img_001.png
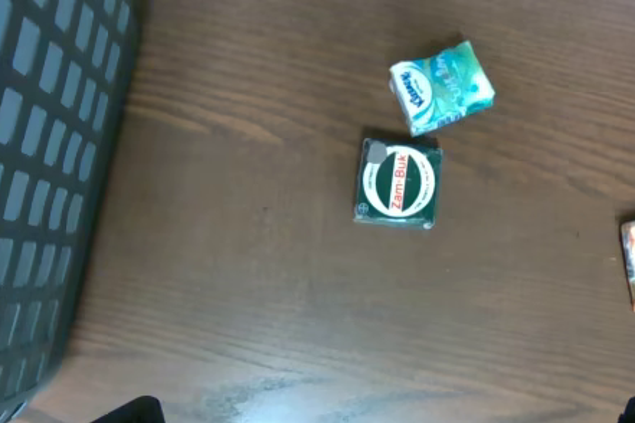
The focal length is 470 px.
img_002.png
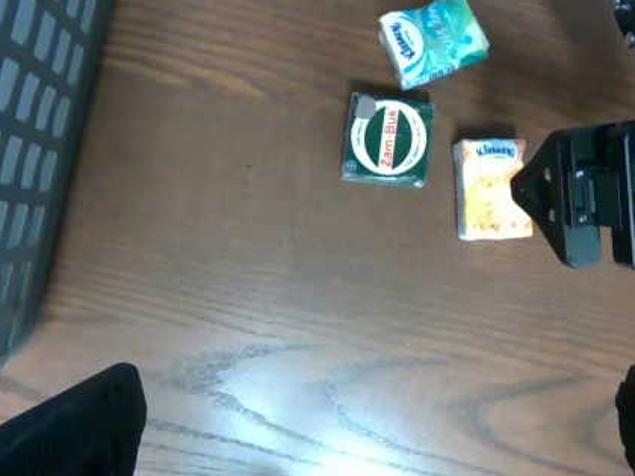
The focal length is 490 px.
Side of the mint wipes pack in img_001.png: right.
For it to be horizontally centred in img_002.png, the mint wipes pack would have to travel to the left.
